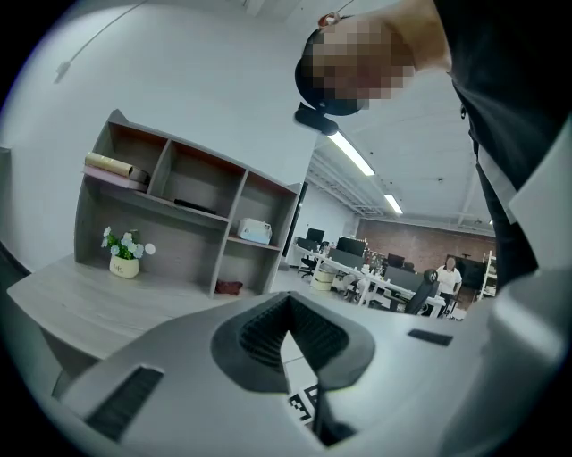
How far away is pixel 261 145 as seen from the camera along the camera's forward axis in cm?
56.3

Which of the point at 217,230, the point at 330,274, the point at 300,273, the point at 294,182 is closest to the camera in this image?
the point at 217,230

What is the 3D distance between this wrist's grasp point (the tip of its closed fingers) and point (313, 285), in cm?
259.5

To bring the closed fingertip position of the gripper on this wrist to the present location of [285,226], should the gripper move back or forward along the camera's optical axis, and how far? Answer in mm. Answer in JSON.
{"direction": "forward", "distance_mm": 486}

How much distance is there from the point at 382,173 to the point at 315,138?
240.4 cm

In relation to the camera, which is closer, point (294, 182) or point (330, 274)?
point (294, 182)

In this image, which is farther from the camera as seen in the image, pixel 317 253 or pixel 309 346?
pixel 317 253

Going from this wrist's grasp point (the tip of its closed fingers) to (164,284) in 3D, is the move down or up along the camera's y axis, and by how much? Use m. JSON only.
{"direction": "down", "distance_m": 0.161}

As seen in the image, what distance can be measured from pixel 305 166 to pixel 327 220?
326.1cm

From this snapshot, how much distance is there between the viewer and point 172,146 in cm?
32.4

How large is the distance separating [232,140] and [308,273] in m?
2.89

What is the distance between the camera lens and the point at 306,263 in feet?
9.85

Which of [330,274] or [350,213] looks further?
[350,213]

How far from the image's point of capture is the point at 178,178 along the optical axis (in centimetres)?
41.0

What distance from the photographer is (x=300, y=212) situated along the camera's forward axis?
3.30 metres

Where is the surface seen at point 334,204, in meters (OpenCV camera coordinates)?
(1.449, -0.725, 3.846)

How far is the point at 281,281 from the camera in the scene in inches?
96.33

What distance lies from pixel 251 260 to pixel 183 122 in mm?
669

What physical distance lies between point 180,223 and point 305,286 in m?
2.40

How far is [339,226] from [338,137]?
3.04 m

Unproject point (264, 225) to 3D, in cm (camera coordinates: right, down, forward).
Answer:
(-8.8, -1.6, 55.9)

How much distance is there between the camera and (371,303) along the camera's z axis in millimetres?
1808

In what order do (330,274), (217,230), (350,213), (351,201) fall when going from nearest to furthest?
(217,230) < (330,274) < (351,201) < (350,213)

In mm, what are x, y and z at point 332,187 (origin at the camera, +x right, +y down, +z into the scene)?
(1267, -1140, 3517)

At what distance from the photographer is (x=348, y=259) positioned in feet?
6.92

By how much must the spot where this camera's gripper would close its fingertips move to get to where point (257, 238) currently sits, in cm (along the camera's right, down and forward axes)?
(-12.2, -1.4, 43.0)

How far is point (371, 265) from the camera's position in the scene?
6.314ft
